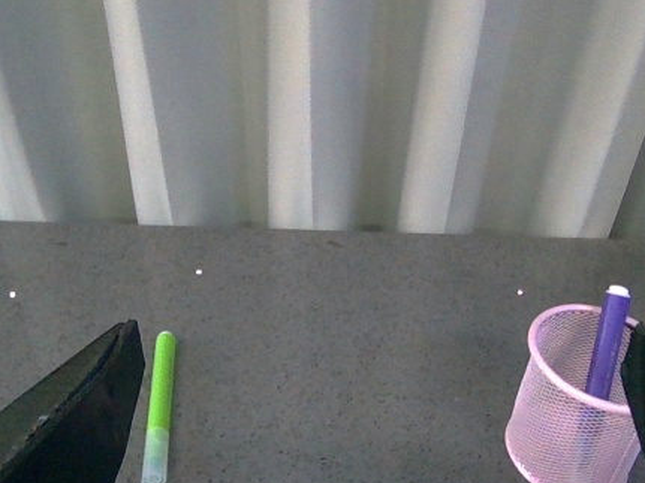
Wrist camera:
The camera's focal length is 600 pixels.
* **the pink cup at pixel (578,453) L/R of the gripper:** right
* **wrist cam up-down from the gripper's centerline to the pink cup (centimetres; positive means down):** 23
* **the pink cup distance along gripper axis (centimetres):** 16
